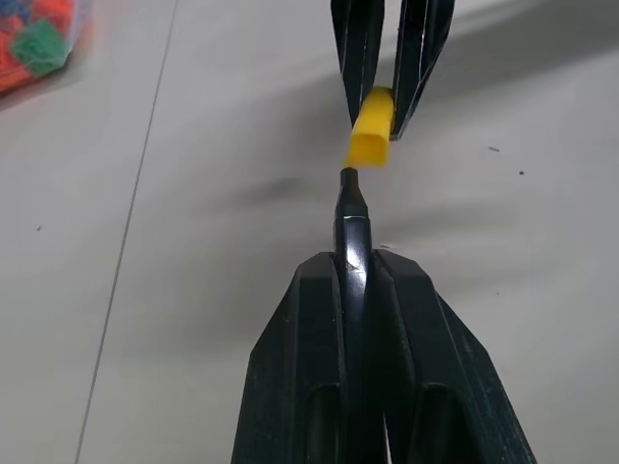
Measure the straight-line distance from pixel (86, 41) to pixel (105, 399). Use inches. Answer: Around 15.7 inches, point to point.
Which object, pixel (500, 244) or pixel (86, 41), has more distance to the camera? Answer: That would be pixel (86, 41).
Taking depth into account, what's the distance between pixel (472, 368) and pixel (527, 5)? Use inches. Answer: It's about 10.3 inches.
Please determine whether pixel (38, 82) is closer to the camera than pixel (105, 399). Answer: nope
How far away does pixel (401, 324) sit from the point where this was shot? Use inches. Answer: Estimated at 2.6 inches.
